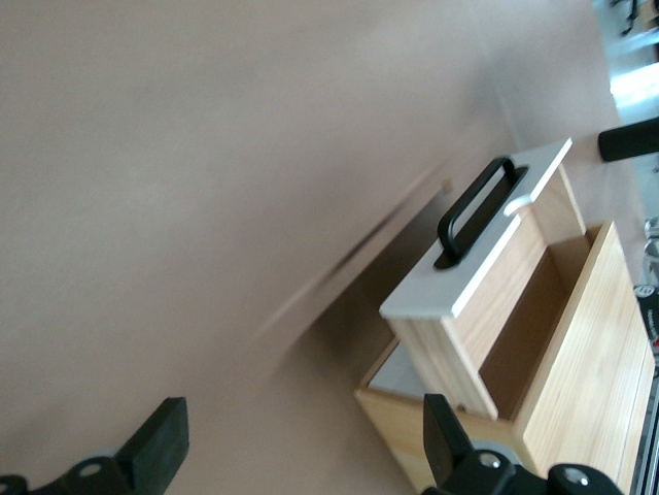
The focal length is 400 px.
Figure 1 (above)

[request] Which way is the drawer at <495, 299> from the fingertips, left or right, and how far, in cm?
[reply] Right by 19.3 centimetres
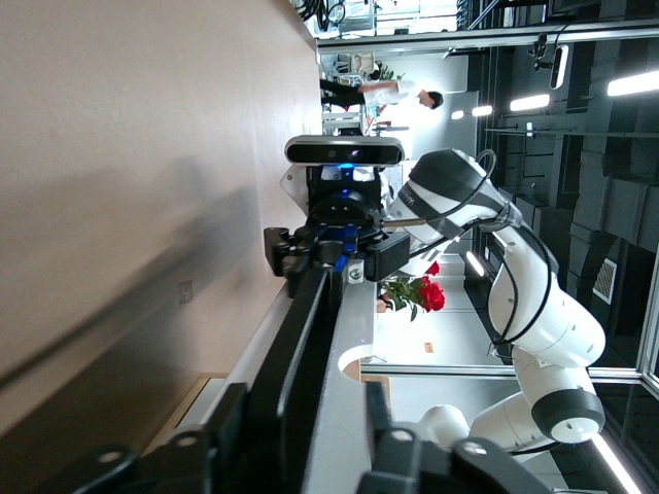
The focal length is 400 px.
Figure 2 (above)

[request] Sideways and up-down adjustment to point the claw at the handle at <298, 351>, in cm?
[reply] Left by 0.4 centimetres, up by 1.8 centimetres
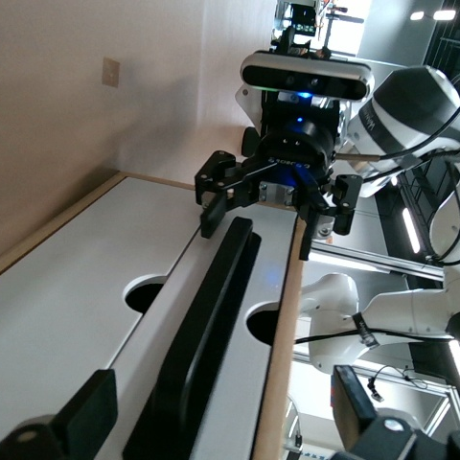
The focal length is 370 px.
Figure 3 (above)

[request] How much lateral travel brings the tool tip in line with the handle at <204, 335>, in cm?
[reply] Left by 1.2 centimetres
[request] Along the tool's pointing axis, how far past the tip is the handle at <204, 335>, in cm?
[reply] Approximately 2.0 centimetres
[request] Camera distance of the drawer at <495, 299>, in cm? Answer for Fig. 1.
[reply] Approximately 44.9 centimetres
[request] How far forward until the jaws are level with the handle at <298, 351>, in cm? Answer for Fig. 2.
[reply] Approximately 1.2 centimetres
